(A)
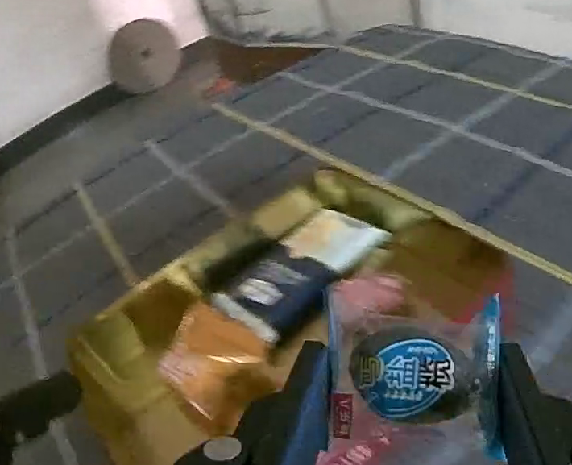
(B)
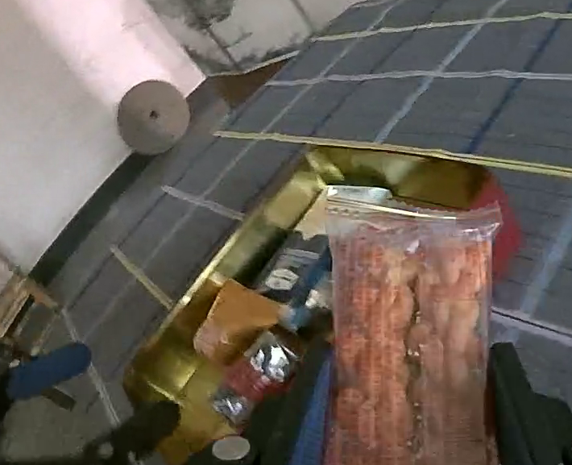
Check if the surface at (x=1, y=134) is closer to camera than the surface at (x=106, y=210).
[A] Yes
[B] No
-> A
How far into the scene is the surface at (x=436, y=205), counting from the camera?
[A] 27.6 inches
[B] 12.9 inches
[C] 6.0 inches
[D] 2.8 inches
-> B
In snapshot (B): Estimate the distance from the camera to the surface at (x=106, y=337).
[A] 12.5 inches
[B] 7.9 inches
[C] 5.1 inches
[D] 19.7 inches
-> D
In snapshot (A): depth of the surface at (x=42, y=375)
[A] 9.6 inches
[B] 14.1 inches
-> B
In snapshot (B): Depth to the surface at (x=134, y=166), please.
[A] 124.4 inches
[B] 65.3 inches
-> A
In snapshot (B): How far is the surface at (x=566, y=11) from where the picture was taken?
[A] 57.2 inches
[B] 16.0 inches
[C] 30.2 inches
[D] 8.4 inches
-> B
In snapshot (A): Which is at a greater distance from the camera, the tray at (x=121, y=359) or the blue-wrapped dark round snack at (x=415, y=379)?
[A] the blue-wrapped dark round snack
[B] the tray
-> B
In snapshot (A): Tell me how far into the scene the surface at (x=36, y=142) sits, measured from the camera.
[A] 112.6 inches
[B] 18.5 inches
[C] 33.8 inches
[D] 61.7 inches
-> A
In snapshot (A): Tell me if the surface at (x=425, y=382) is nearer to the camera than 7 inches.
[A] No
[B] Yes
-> B
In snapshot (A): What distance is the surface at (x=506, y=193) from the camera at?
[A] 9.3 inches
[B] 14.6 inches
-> B
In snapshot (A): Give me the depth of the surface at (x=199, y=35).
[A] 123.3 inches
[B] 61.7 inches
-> A
